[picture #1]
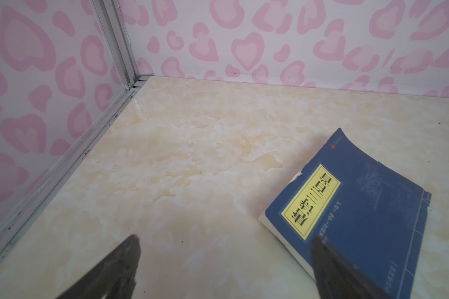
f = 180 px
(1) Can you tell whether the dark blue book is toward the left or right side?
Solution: right
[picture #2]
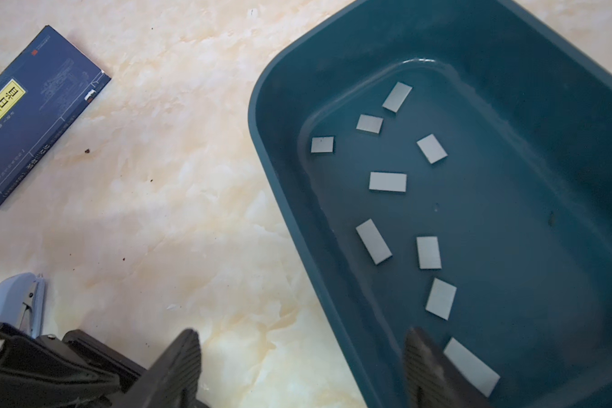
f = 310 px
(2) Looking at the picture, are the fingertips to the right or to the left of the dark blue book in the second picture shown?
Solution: right
